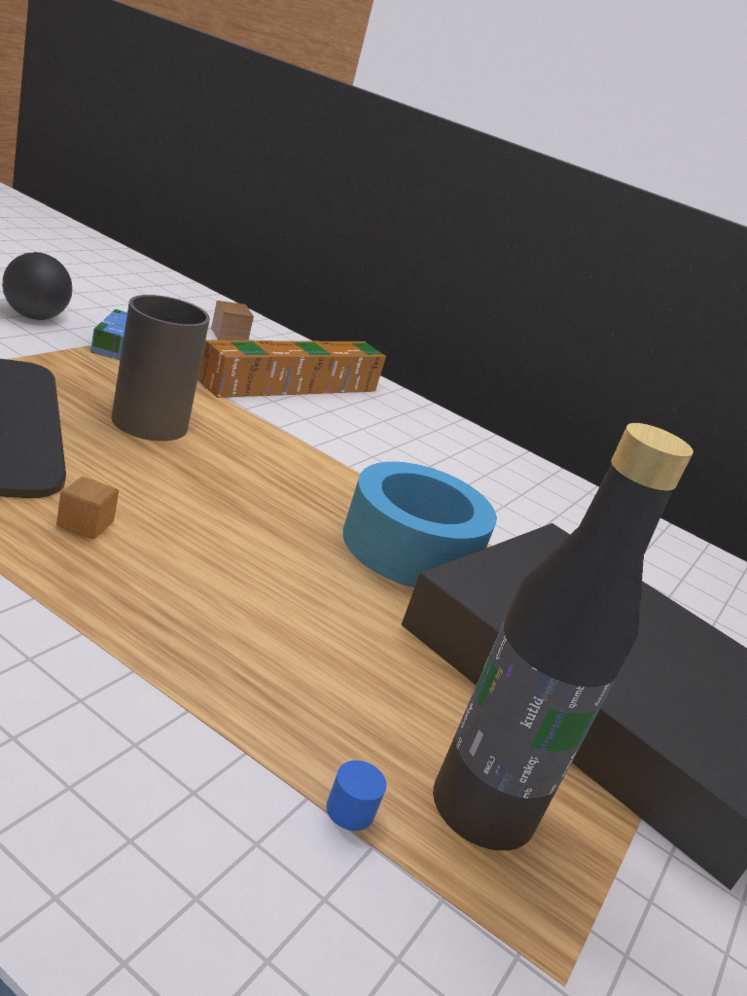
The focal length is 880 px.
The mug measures 63mm across.
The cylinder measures 25mm across.
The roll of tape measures 106mm across.
